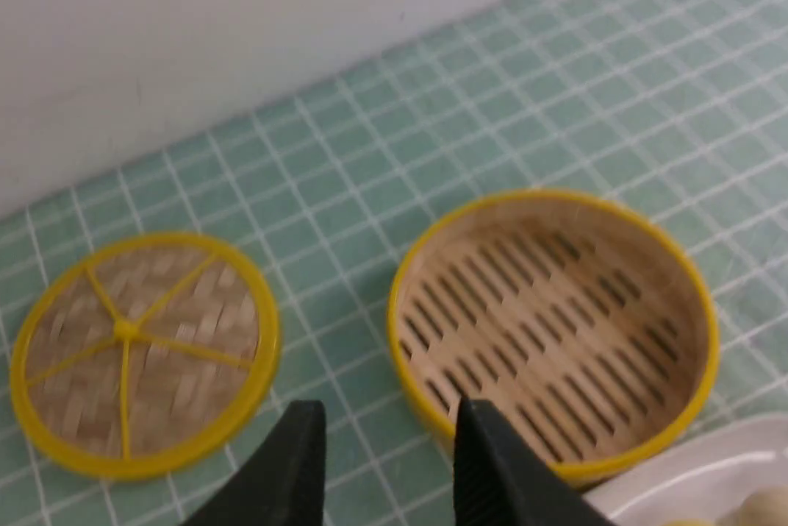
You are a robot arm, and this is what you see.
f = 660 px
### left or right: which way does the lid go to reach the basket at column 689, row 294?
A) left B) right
B)

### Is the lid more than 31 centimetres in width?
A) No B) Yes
A)

